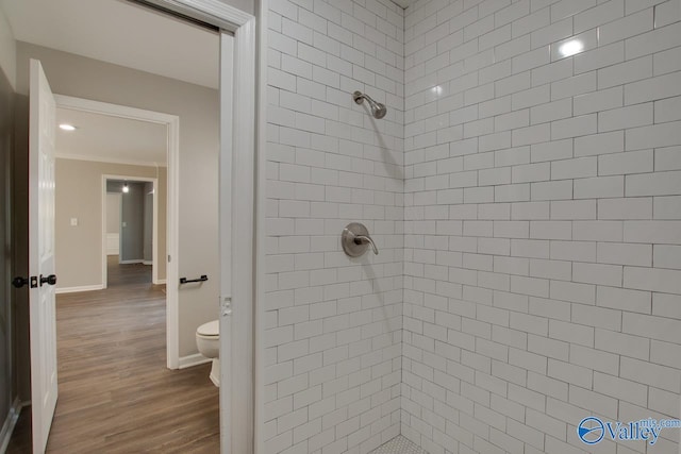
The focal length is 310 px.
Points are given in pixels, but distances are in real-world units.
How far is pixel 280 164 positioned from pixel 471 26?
1082mm

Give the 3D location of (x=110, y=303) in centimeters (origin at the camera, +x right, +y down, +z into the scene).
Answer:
(-355, 118, 483)

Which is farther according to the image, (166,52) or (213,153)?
(213,153)

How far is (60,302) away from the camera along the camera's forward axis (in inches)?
188

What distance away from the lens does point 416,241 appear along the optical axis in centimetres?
168

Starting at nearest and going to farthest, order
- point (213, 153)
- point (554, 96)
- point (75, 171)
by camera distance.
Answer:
point (554, 96), point (213, 153), point (75, 171)

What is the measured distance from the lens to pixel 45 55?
222cm

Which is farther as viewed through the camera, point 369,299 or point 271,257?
point 369,299

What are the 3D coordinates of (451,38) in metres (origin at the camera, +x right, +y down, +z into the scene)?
(0.54, -0.91, 1.51)

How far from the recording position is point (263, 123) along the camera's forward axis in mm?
1256

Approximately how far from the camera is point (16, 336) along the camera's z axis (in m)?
2.12

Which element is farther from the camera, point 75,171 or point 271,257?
point 75,171

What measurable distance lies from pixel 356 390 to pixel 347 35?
173 cm

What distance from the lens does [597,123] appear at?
1065 millimetres

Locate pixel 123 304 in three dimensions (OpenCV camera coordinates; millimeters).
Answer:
(-3315, 1189, 4793)

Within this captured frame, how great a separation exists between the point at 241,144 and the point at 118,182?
9.54m

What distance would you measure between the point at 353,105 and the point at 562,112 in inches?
33.5

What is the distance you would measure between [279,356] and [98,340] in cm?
322

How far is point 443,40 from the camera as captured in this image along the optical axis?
1551 mm

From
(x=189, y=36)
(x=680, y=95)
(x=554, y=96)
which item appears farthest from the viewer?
(x=189, y=36)

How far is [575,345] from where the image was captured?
1123 mm

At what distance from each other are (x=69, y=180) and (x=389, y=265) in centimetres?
641

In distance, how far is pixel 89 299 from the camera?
16.5ft
